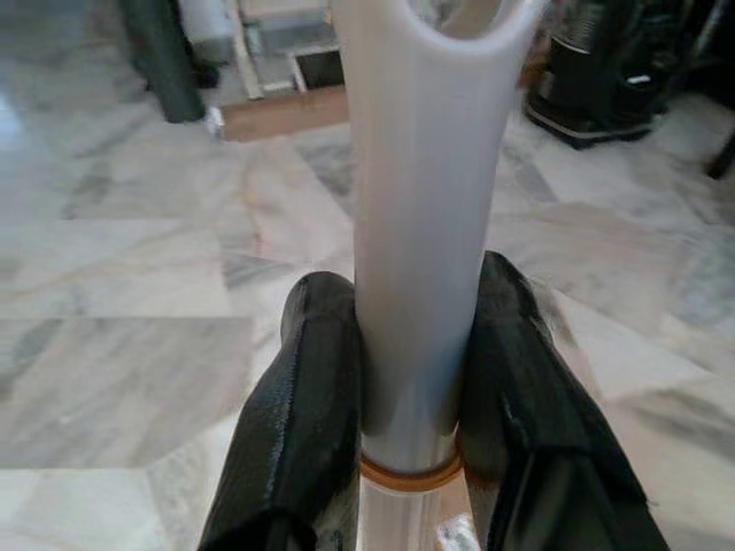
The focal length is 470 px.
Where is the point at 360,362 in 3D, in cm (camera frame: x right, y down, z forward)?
(-0.2, 1.4, 7.8)

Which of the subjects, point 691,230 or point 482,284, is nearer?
point 482,284

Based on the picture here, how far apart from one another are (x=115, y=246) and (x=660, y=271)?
1.20 m

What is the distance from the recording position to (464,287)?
0.07m

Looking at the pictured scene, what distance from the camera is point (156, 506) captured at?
704mm

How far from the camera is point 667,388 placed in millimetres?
827

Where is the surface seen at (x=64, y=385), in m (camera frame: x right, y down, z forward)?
(-0.559, 0.197, 0.831)

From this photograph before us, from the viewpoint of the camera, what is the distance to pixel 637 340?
88.1cm

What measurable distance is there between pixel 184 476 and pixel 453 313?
0.80 metres

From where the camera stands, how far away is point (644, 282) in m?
0.97

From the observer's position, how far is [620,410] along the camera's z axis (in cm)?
80.4

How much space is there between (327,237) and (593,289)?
0.58m

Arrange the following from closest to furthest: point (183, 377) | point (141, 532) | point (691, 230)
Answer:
1. point (141, 532)
2. point (183, 377)
3. point (691, 230)

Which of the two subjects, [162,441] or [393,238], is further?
[162,441]

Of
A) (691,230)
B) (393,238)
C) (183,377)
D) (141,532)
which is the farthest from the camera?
(691,230)

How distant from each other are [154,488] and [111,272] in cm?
48.6

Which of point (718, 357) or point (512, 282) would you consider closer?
point (512, 282)

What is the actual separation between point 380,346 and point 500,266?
0.03m

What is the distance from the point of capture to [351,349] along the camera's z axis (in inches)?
3.02

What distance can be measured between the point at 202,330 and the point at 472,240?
2.969 ft

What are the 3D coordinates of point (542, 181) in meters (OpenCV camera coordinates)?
(0.433, -0.242, 1.199)

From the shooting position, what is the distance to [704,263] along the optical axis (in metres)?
1.01

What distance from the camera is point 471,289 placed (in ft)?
0.22
